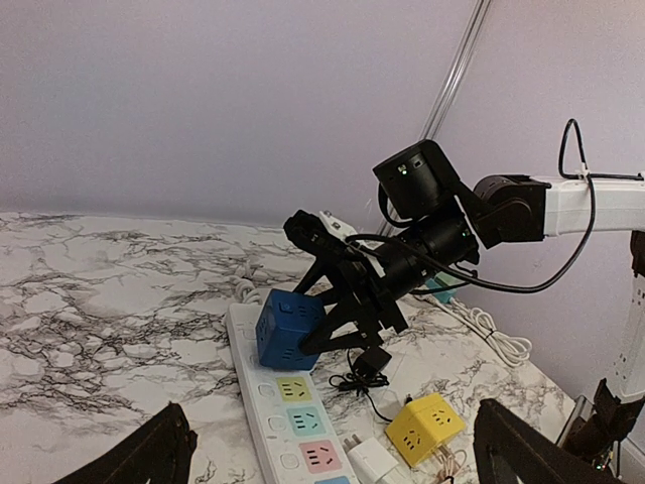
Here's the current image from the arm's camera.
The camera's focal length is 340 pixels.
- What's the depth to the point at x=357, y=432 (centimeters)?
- I'd say 35.2 centimeters.
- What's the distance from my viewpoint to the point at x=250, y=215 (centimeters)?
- Looks like 75.9 centimeters.
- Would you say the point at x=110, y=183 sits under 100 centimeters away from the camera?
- yep
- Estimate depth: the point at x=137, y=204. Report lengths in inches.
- It's roughly 23.3 inches from the lens.
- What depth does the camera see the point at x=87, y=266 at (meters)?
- Estimated at 0.405 meters.
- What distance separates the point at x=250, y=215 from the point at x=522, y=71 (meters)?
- Roughly 0.785 meters in a straight line.
